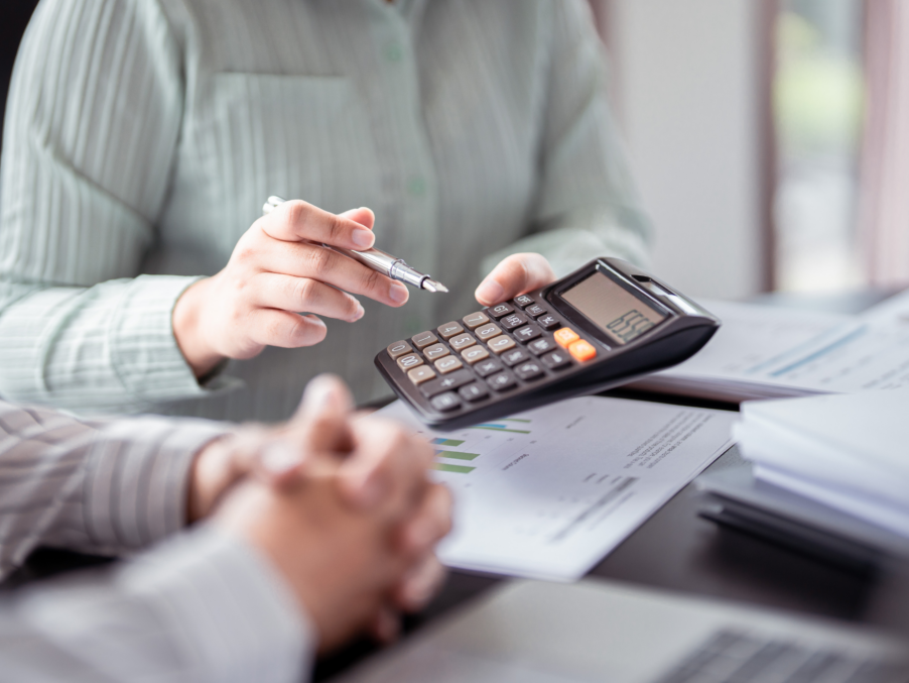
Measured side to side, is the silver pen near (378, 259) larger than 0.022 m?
no
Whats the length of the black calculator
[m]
0.191 m
